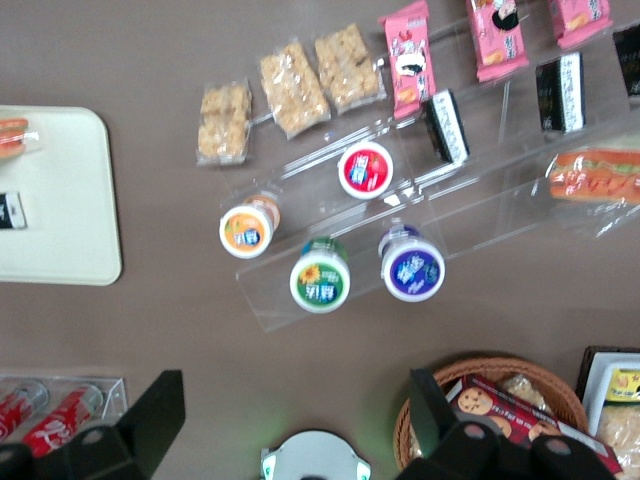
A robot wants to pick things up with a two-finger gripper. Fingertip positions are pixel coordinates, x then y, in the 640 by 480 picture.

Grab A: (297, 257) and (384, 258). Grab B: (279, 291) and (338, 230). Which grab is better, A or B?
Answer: B

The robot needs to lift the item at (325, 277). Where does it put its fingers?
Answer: [[284, 268], [359, 280]]

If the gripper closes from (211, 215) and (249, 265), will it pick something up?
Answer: No

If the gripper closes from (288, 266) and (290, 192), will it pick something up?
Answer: No

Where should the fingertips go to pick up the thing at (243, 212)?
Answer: [[227, 203], [265, 255]]

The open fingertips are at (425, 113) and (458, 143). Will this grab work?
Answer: No

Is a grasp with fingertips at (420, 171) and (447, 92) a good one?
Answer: No

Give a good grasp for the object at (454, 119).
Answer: [[419, 137], [464, 120]]

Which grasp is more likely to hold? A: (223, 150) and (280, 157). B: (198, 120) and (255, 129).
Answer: B

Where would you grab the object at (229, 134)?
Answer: [[196, 122], [257, 123]]

